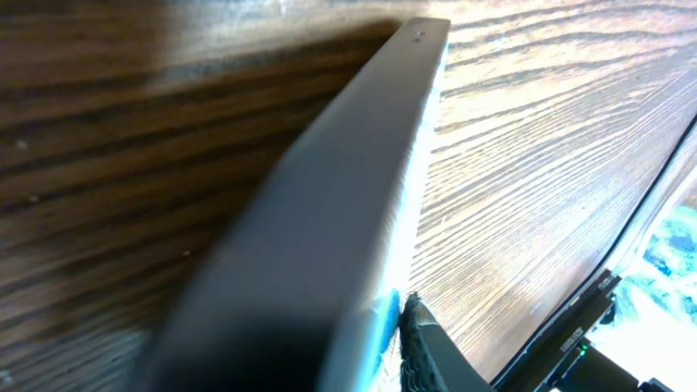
| viewer distance to the spot at (570, 35) | 107 mm |
| viewer distance to the spot at (457, 310) | 171 mm |
| viewer distance to the spot at (520, 136) | 120 mm |
| viewer distance to the spot at (33, 129) | 41 mm |
| viewer distance to the spot at (636, 131) | 211 mm |
| viewer distance to the spot at (150, 213) | 55 mm |
